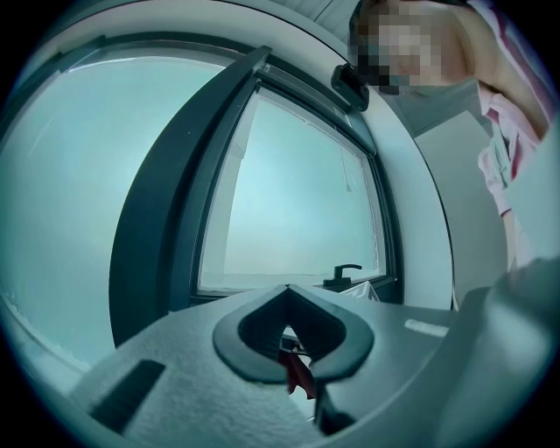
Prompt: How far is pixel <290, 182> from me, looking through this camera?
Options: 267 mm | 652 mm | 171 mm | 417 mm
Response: 417 mm

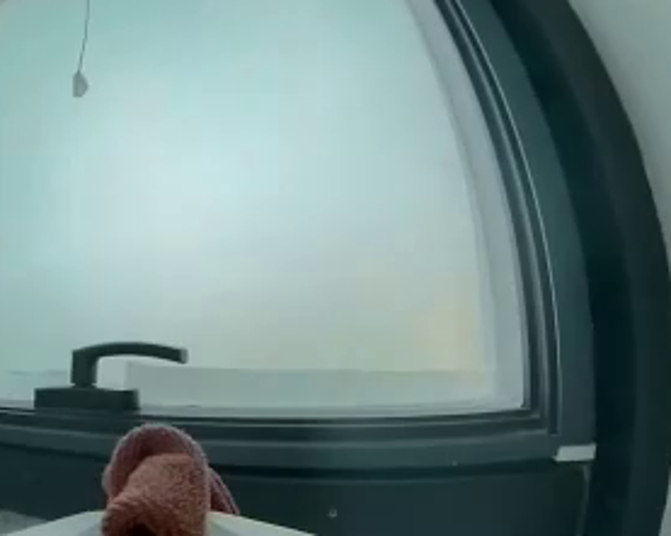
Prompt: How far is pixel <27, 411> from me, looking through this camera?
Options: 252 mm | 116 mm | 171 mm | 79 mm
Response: 252 mm

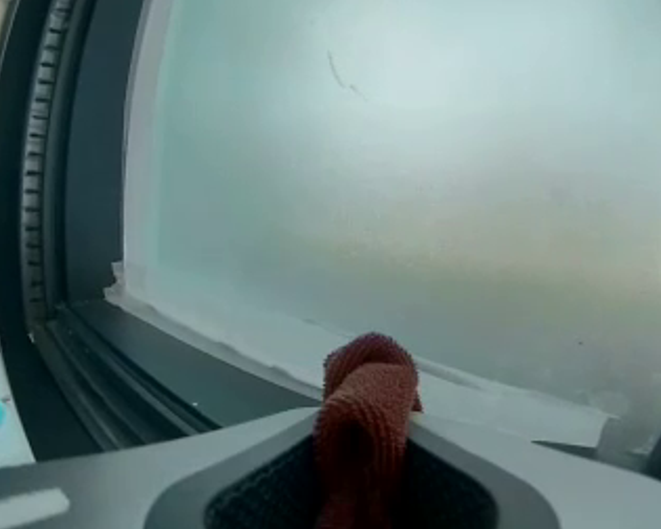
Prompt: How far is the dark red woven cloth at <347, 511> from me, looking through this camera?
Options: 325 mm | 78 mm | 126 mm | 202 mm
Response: 78 mm

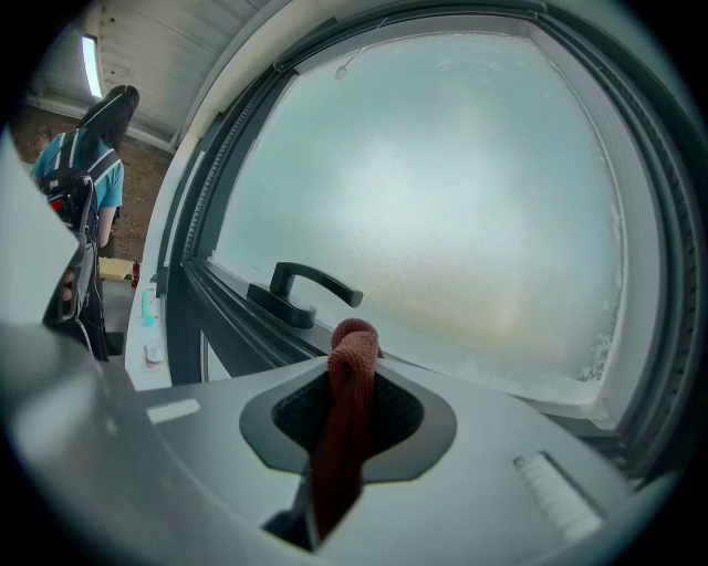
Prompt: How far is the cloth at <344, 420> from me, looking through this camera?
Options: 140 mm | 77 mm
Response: 77 mm

